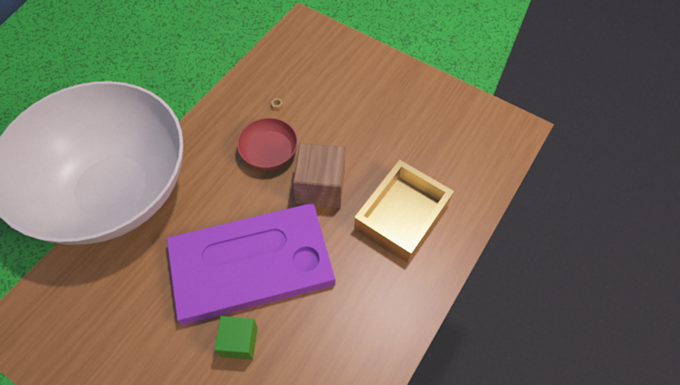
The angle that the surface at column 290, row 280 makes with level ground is 0°.
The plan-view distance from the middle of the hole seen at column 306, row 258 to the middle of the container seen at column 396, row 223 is 11.6cm.
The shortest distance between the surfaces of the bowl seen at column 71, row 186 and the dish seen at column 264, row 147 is 6.2cm.
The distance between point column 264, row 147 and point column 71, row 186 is 21.4cm.
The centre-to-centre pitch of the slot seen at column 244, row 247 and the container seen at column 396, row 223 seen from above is 17.0cm.
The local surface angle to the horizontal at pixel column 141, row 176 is 1°.
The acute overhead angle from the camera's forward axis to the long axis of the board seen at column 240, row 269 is 73°.
